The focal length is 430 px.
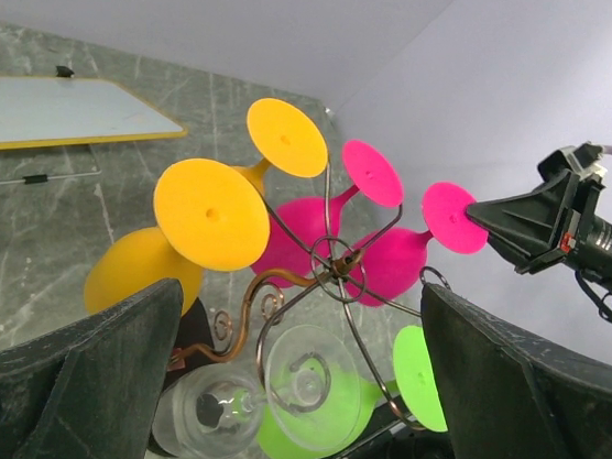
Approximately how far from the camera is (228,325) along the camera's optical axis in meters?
0.614

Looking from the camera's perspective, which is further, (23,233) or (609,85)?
(609,85)

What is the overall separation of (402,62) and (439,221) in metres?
0.714

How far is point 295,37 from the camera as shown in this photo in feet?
2.817

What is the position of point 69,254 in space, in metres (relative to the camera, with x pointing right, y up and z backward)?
(-0.292, -0.031, -0.528)

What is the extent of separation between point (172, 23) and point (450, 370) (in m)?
0.779

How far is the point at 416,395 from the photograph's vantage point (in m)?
0.291

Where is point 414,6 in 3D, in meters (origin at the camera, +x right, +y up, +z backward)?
(0.220, 0.453, -0.873)

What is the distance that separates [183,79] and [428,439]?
74.3cm

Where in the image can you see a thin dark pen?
(35, 177)

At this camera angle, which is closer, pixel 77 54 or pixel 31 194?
pixel 31 194

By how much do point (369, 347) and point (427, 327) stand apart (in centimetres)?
68.6

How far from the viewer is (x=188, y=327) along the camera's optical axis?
0.563m

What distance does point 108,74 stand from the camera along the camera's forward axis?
2.300ft

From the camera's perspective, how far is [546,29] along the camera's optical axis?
77.5cm

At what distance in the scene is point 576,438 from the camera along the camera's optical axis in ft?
0.195

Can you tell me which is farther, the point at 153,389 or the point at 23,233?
the point at 23,233

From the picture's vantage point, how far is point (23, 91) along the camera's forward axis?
1.722 feet
